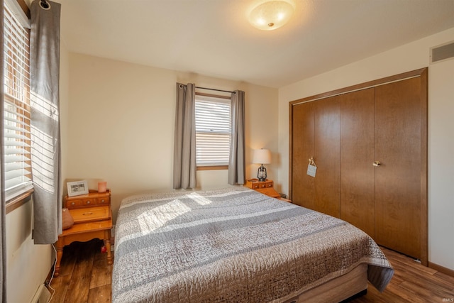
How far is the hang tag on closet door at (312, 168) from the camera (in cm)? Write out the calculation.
Opposite edges: (312, 157), (310, 176)
True span ~ 32.4 cm
Apparent span = sqrt((312 - 310)**2 + (176 - 157)**2) = 19 px
Focal length ~ 200 px
Depth = focal length * true span / apparent span = 200 * 32.4 / 19 = 341.1 cm
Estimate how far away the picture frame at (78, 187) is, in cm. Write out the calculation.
Opposite edges: (67, 189), (88, 187)
True span ~ 25.5 cm
Apparent span = sqrt((88 - 67)**2 + (189 - 187)**2) = 21 px
Depth = focal length * true span / apparent span = 200 * 25.5 / 21 = 242.9 cm
